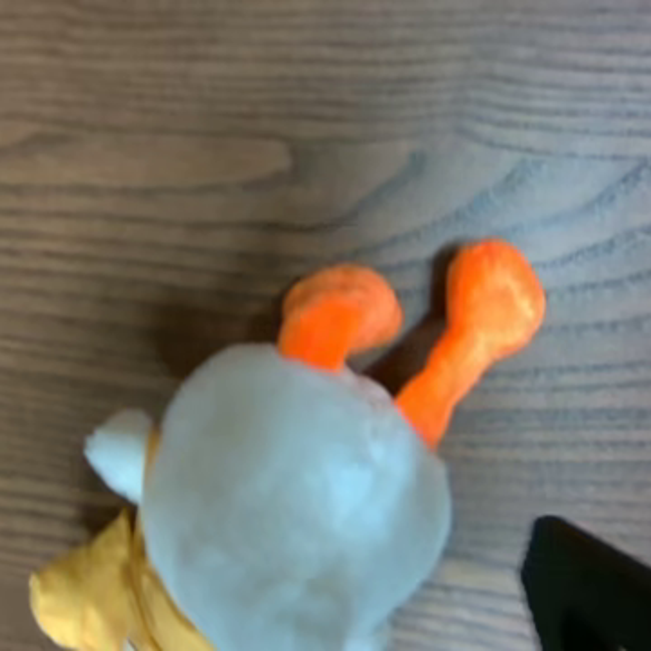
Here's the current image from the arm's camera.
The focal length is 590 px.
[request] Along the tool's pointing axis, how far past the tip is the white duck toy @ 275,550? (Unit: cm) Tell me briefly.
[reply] Approx. 1.7 cm.
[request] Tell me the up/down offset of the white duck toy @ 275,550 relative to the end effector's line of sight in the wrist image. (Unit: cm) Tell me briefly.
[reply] 2.2 cm down relative to the gripper axis.
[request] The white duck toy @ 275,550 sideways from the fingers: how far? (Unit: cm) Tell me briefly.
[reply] 0.7 cm right, approximately.
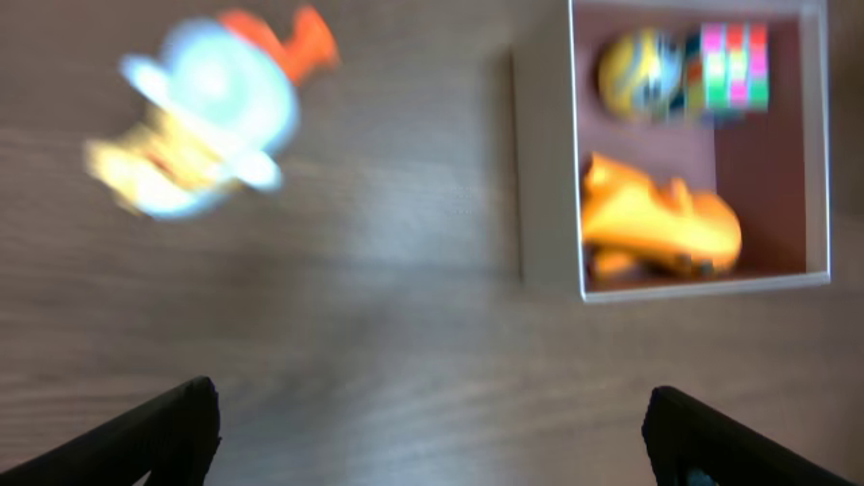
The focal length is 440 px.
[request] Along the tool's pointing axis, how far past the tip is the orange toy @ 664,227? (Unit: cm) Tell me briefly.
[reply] Approx. 20.7 cm.
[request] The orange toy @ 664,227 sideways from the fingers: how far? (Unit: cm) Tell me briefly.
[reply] 16.1 cm right, approximately.
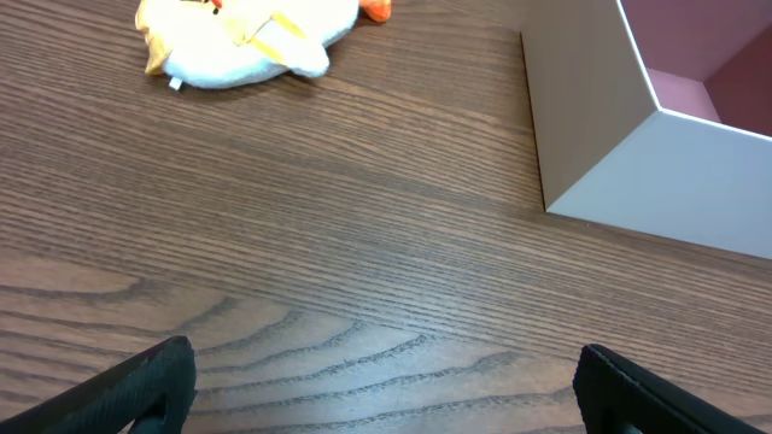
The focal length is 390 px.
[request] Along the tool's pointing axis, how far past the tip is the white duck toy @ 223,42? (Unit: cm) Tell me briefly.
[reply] Approx. 16.3 cm.
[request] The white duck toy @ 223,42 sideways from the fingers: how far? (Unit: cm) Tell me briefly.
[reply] 9.0 cm left, approximately.
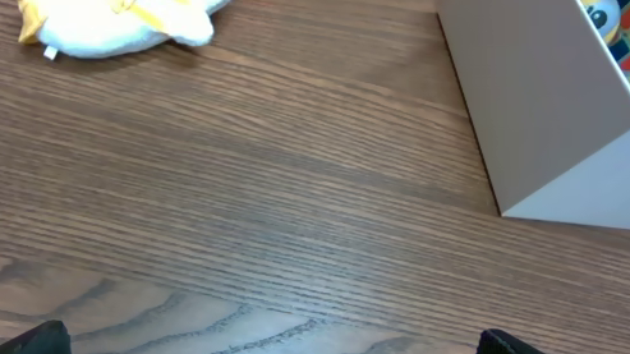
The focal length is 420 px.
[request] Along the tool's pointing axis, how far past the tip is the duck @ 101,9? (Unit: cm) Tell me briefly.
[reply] Approx. 16.3 cm.
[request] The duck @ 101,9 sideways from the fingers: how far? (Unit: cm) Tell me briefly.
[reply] 9.0 cm left, approximately.
